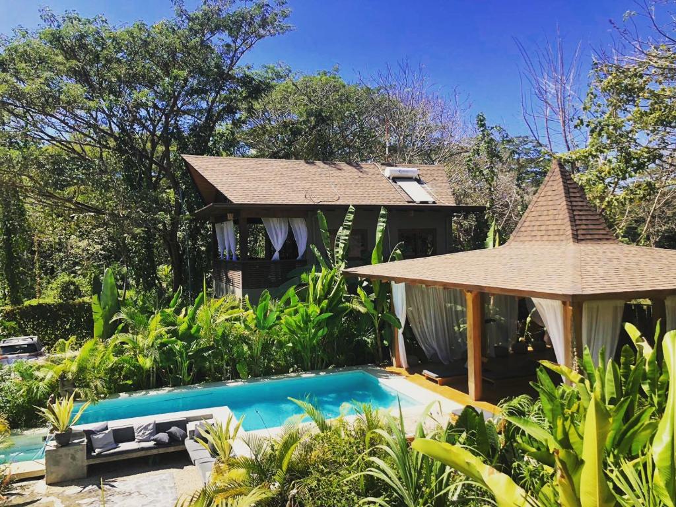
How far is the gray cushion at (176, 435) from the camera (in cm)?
787.5
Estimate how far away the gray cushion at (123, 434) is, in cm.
805.9
